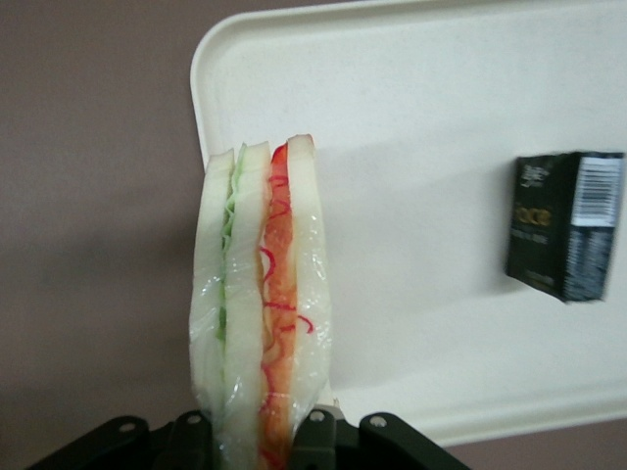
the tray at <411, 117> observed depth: 22.5 cm
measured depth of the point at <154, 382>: 23.7 cm
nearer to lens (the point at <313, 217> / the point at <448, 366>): the point at <313, 217>
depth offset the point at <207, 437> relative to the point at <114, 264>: -11.9 cm
